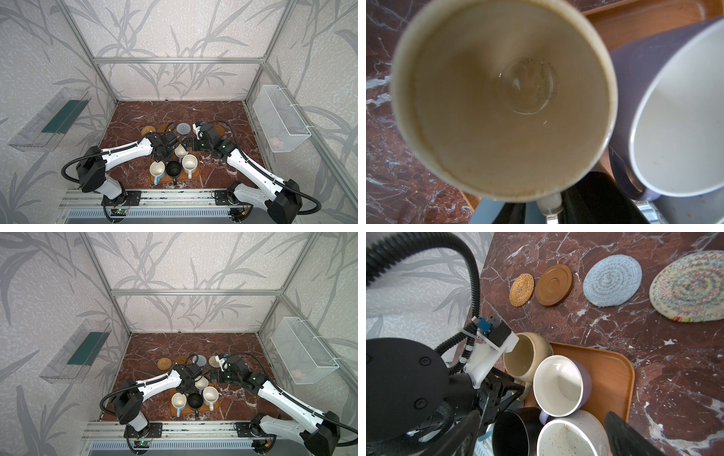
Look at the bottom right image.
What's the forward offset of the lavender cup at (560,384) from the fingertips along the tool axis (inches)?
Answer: 5.5 in
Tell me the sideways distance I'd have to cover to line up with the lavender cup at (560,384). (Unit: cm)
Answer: 4.4 cm right
